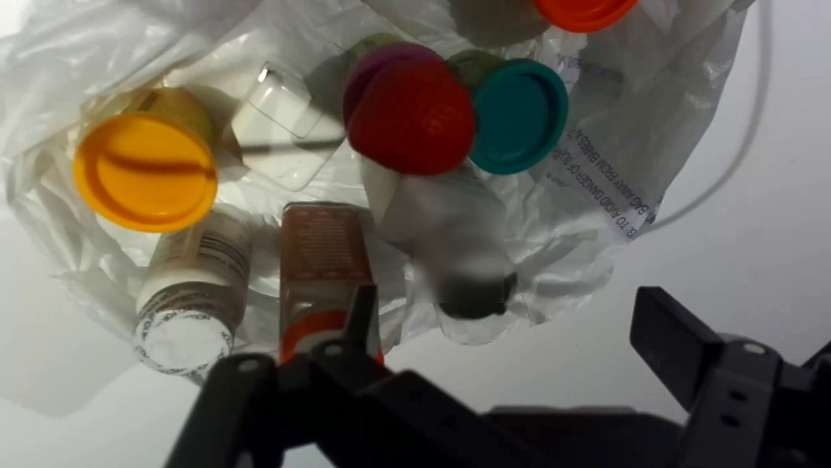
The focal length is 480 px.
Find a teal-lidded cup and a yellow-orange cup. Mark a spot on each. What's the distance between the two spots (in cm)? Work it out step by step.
Teal-lidded cup: pixel (519, 117), depth ≈ 20.6 cm
Yellow-orange cup: pixel (147, 172), depth ≈ 19.1 cm
Gap across the image ≈ 15.5 cm
Depth gap = 20.6 − 19.1 = 1.5 cm
Total distance = √(gap across the image² + depth gap²) = √(15.5² + 1.5²) = 15.6 cm
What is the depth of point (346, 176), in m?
0.266
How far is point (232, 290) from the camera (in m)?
0.217
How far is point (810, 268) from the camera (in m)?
0.421
